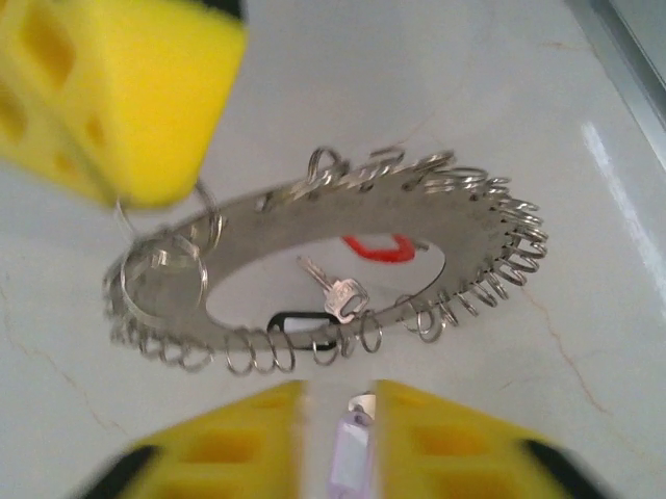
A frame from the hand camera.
If the robot must leave behind whichever item appears nearer the top of the photo, which of the dark-outlined pale oblong key near <303, 325> or the lilac-headed key near <349, 462> does it take? -> the lilac-headed key
If rows were numbered upward starting from the bottom edge, which of the red tag near <380, 254> or the lilac-headed key near <349, 462> would be in a lower-numbered row? -> the lilac-headed key
